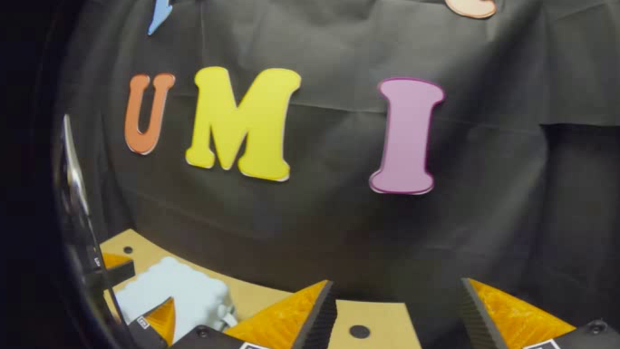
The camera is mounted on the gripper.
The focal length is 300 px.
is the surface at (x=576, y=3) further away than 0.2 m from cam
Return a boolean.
True
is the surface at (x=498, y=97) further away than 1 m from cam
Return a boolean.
False
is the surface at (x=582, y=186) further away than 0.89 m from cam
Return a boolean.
False
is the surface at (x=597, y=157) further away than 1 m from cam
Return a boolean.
False
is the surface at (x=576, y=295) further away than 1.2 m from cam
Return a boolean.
False
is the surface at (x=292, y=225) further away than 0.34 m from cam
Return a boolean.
True
